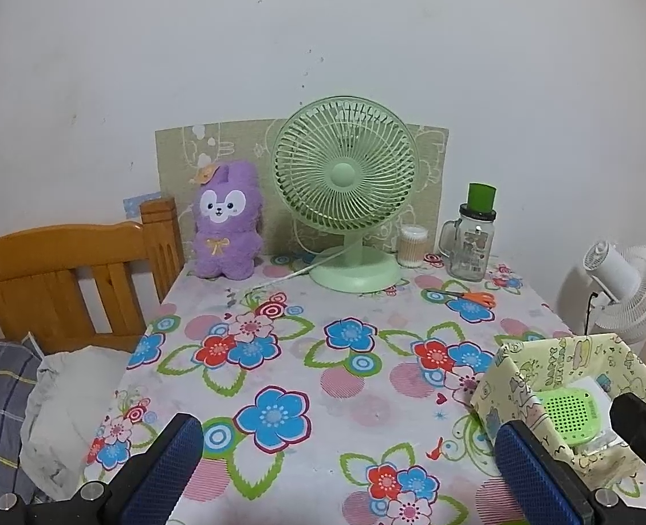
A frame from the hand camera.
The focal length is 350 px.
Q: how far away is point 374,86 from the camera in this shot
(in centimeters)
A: about 63.0 centimeters
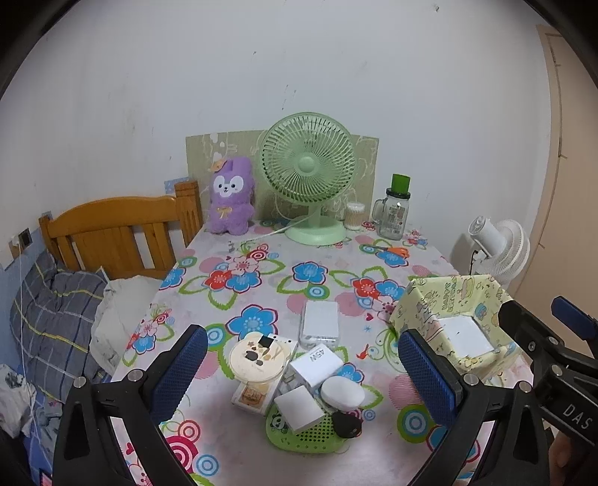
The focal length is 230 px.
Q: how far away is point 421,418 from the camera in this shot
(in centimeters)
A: about 21.2 centimeters
